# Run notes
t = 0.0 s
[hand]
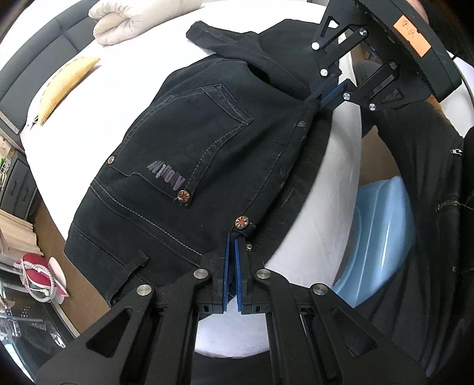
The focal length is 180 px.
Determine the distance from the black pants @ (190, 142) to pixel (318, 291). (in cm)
Taking depth into account, the black pants @ (190, 142) and pixel (318, 291) are 18.9 centimetres apart.
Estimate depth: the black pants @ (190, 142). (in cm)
Judging by eye, the black pants @ (190, 142) are 19.9 centimetres from the camera.
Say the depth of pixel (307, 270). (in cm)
Pixel (307, 270) sits 14.8 centimetres from the camera.
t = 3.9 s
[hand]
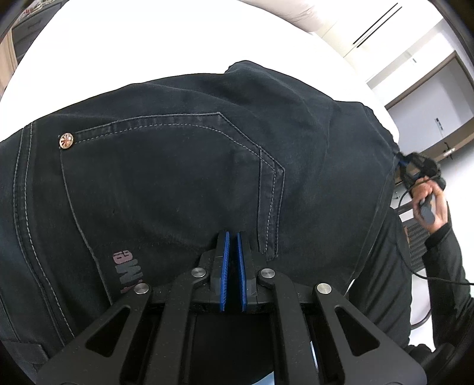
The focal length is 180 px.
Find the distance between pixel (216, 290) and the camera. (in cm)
The estimated depth of pixel (216, 290) from the camera is 6.7 centimetres.
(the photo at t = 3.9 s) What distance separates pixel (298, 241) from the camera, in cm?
The z-distance from the camera to pixel (298, 241) is 13.3 centimetres.
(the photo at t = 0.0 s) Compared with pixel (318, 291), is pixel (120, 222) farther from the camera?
yes
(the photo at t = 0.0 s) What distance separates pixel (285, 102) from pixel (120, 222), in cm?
Measured in 3D, the distance from pixel (285, 102) to pixel (120, 222) is 25.0 centimetres.
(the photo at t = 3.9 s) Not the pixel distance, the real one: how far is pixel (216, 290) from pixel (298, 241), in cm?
The actual distance between pixel (216, 290) and pixel (298, 241) is close to 8.8 centimetres.
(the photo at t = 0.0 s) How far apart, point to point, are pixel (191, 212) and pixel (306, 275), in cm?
Pixel (306, 275) lies at a distance from pixel (191, 212) of about 12.6 centimetres.
